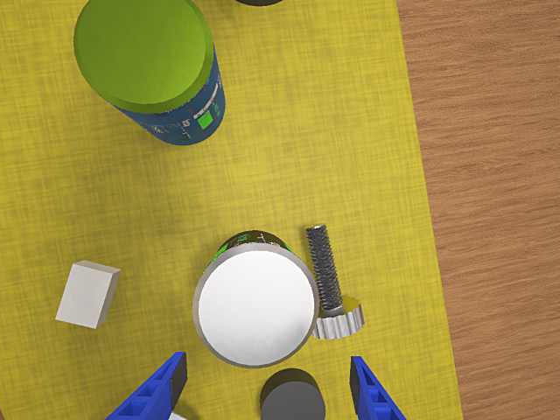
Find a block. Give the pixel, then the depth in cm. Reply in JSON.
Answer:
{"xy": [87, 294], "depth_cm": 27.1}

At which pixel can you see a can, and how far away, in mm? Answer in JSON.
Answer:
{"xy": [255, 302], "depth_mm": 192}

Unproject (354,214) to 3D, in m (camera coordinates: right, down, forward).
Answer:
(0.071, 0.004, 0.310)

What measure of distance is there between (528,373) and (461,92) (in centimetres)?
117.4

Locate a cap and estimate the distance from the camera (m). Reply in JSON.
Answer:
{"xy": [291, 396], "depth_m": 0.283}

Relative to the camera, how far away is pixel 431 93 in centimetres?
127.0

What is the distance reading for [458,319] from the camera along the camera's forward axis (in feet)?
4.248

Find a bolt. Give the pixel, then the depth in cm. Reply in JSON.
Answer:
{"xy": [332, 308], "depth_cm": 27.6}

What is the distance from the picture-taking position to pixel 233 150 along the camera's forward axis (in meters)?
0.299

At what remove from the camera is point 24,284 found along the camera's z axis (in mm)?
285

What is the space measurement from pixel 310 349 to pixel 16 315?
249mm

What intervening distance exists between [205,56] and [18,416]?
32.4 centimetres

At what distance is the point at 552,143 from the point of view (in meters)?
1.323

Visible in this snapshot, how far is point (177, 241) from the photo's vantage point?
29.5 cm

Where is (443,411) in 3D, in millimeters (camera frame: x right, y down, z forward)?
(161, 198, 321)

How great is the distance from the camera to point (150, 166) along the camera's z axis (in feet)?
0.959

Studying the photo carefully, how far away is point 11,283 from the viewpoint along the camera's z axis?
0.284m

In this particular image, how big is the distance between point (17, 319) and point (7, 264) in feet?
0.151
